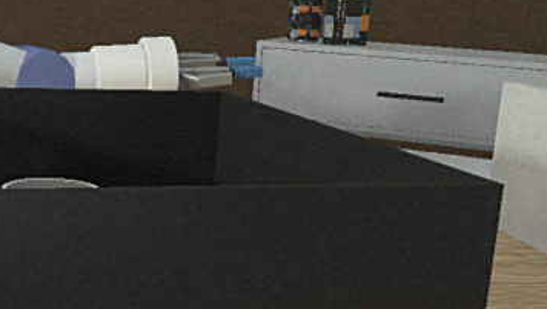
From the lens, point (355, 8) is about 228.9 centimeters away.
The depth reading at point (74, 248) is 45.3 centimeters.
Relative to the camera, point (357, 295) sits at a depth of 52.5 centimeters.
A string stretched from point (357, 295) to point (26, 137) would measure 40.7 centimeters.
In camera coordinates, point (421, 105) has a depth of 216.6 centimeters.
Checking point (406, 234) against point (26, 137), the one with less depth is point (406, 234).
